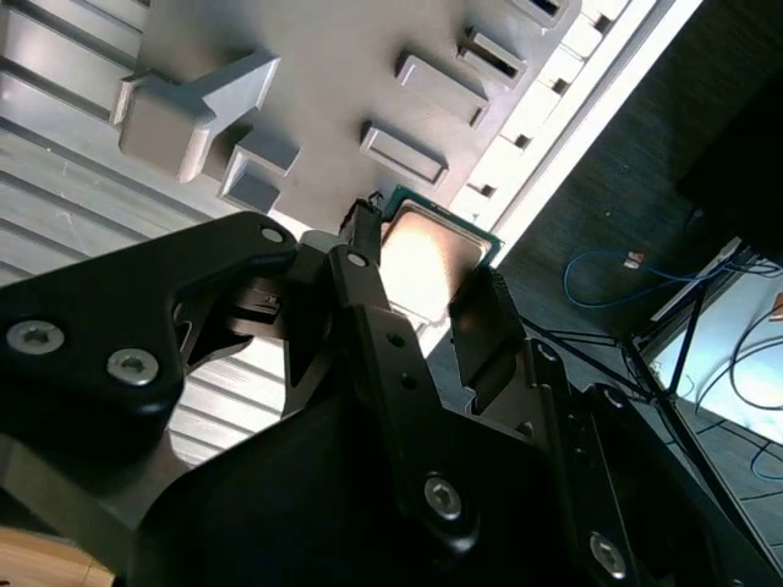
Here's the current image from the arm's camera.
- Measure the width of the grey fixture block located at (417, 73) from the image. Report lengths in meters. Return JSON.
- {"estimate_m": 0.017}
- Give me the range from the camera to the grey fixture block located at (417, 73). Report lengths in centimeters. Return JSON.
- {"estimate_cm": 28.4}
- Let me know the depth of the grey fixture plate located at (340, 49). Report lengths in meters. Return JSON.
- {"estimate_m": 0.288}
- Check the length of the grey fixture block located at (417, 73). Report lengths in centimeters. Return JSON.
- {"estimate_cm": 5.7}
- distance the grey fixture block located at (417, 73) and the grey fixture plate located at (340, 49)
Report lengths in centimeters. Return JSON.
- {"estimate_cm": 4.9}
